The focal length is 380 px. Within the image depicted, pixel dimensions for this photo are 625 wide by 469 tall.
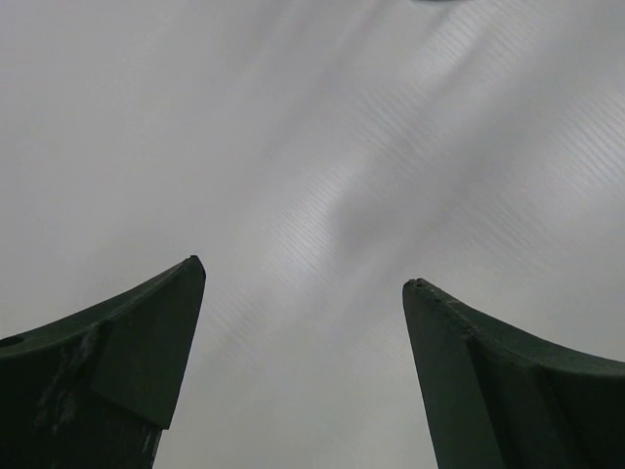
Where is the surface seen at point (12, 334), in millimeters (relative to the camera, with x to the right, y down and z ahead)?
(-305, 96, 381)

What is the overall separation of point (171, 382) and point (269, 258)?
19.8cm

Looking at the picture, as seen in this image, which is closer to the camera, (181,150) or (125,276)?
(181,150)

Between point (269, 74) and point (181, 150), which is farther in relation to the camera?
point (181, 150)

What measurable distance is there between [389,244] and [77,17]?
327 mm

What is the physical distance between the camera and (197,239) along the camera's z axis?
32.7cm

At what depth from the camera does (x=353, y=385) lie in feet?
1.032

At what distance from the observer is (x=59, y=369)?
7.1cm

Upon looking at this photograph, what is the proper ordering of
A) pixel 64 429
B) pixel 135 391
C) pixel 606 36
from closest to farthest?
pixel 64 429
pixel 135 391
pixel 606 36

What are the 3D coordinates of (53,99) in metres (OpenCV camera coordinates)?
(-0.235, -0.126, 0.339)

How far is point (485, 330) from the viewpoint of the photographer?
0.296 feet

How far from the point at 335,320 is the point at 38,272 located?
0.955 feet

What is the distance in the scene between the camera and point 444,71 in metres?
0.272

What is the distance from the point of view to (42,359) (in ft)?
0.219

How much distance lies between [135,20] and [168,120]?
0.087 m

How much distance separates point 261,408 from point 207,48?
0.306m

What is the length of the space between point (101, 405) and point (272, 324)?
0.793ft

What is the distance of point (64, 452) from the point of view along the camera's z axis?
7.3cm

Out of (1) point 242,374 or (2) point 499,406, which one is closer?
(2) point 499,406

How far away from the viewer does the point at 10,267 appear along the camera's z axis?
37.1 centimetres

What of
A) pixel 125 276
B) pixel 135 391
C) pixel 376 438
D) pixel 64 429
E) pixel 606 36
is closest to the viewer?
pixel 64 429

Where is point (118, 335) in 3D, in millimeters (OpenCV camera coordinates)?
(-47, 23, 91)

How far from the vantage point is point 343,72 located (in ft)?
0.938
